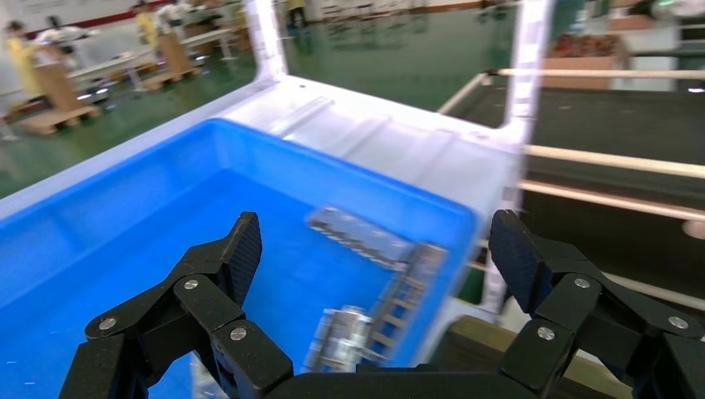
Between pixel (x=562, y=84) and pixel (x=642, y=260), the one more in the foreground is pixel (x=642, y=260).
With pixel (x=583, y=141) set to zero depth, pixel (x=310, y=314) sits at -72.2 centimeters.
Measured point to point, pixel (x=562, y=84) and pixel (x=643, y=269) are 75.8 centimeters apart.
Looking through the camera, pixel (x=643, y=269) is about 115.1 centimeters away.
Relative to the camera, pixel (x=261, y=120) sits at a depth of 66.9 centimeters.
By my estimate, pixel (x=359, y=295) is 35.8 centimeters from the camera.
